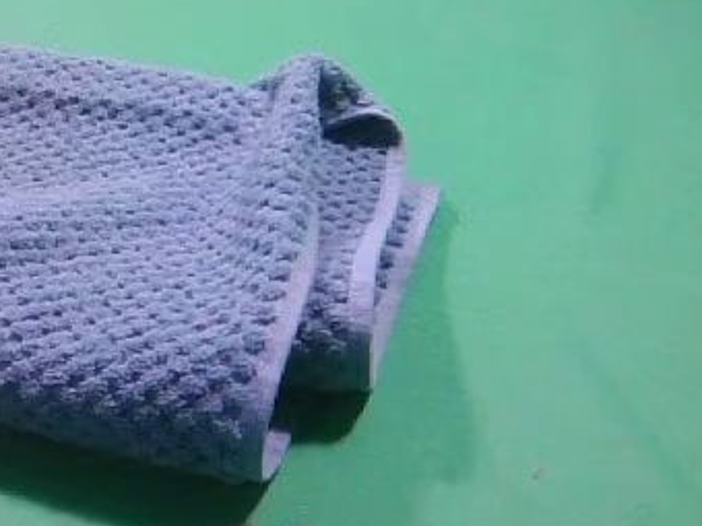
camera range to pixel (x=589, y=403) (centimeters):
32
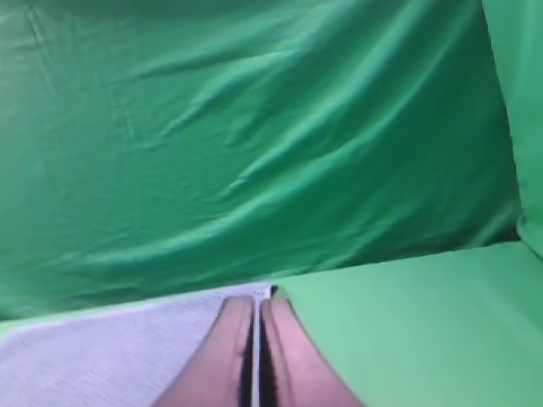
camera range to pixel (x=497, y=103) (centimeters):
70
